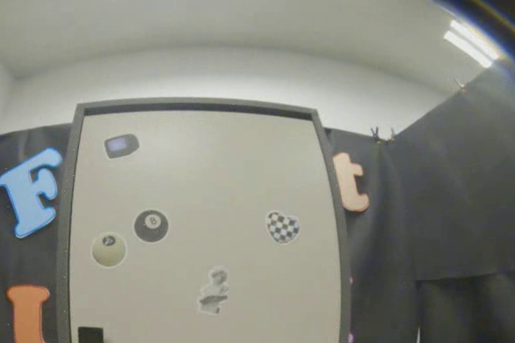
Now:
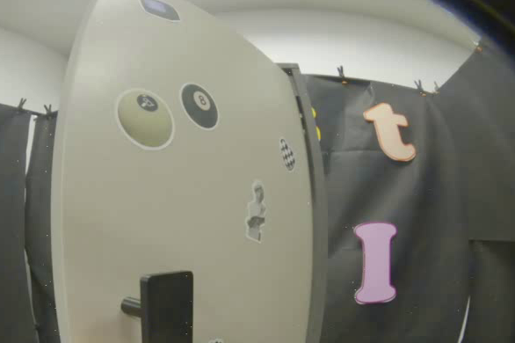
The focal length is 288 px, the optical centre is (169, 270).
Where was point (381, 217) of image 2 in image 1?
hidden
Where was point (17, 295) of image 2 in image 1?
out of view
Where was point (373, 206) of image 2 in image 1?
hidden
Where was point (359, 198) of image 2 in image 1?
hidden
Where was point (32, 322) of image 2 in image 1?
out of view
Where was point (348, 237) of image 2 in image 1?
hidden
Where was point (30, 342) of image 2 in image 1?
out of view
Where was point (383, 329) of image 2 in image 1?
out of view
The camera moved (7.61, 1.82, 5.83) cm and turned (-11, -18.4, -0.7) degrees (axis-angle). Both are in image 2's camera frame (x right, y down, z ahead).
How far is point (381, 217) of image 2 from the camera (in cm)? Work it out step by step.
Match in image 1: hidden, so can't triangulate
Estimated depth: about 74.8 cm
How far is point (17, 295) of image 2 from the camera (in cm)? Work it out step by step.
Match in image 1: out of view, so can't triangulate
Estimated depth: about 118.9 cm
